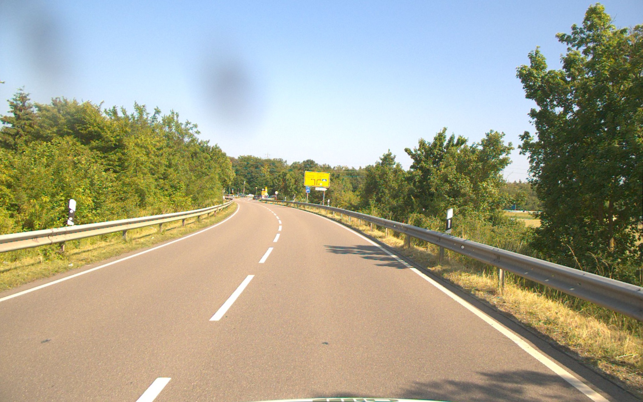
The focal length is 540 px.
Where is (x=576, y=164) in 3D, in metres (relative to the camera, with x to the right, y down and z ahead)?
(5.25, -0.65, 11.35)

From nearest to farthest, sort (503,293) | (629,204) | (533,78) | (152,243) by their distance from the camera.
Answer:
(503,293) < (629,204) < (533,78) < (152,243)

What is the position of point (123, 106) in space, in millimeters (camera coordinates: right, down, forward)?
(-13997, -6020, 37231)

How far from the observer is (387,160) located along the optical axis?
163ft

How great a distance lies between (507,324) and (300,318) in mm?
2549

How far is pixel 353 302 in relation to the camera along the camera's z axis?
7.83m

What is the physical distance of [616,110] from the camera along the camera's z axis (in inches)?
432

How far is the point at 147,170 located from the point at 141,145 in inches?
115

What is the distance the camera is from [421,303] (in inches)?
310

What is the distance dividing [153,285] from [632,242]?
10111 millimetres

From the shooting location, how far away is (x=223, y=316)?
6921mm

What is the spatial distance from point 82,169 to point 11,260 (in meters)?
6.89

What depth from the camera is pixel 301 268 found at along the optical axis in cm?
1161

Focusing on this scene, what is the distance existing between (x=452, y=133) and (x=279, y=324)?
2545cm

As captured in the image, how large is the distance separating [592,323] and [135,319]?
5.70 meters

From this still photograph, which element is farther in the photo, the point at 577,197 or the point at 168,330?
the point at 577,197

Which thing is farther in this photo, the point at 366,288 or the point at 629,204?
the point at 629,204

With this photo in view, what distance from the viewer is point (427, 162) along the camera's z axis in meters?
31.5

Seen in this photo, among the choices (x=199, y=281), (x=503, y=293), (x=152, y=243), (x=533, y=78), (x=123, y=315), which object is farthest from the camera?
(x=152, y=243)

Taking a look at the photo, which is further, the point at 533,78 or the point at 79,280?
the point at 533,78

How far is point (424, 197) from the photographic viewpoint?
3009cm

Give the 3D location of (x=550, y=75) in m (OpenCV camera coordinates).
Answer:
(5.38, -2.79, 13.03)

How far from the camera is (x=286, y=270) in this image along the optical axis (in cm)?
1130
